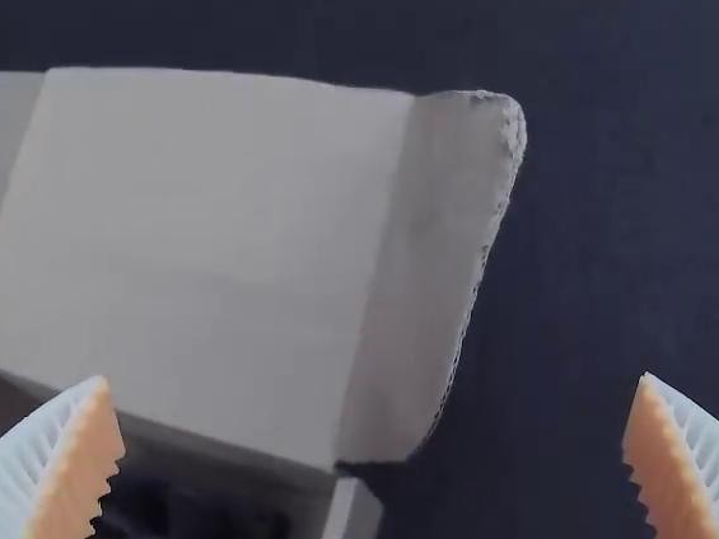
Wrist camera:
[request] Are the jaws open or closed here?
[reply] Wide open
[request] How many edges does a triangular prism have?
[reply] Nine edges
[request] How far from the camera would you say the lid at (201, 247) is, in cm? Number only.
[reply] 23.5
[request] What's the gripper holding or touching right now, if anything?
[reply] The gripper doesn't appear to be holding anything.
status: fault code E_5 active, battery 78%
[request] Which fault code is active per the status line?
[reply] The active fault code is E_5.
[request] What is the depth value of the point at (40, 84), in cm? Number only.
[reply] 27.2
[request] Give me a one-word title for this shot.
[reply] Cardboard
